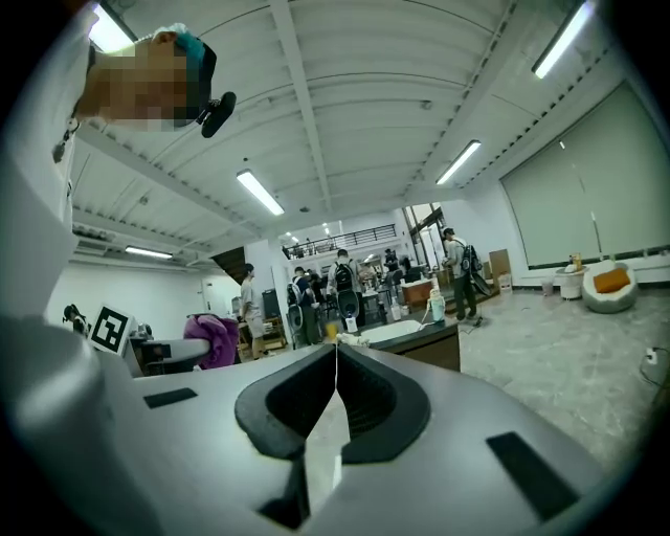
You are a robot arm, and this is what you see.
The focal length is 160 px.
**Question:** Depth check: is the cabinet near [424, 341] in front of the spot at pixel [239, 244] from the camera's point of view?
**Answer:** yep

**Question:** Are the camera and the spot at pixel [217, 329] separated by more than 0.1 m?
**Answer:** yep

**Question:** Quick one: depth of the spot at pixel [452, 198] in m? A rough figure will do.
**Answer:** 3.6 m

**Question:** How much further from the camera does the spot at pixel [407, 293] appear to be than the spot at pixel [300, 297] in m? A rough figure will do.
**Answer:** 0.5 m

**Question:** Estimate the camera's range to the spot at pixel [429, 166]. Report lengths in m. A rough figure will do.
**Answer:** 2.4 m

